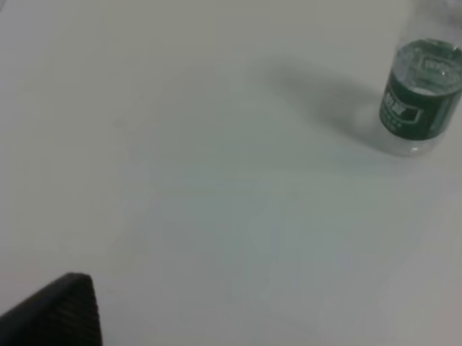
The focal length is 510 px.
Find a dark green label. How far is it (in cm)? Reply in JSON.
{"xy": [431, 74], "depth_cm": 34.3}
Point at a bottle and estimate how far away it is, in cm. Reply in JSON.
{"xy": [442, 43], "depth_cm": 33.1}
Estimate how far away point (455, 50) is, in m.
0.33
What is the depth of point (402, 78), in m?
0.36
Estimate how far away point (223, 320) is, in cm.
33.2
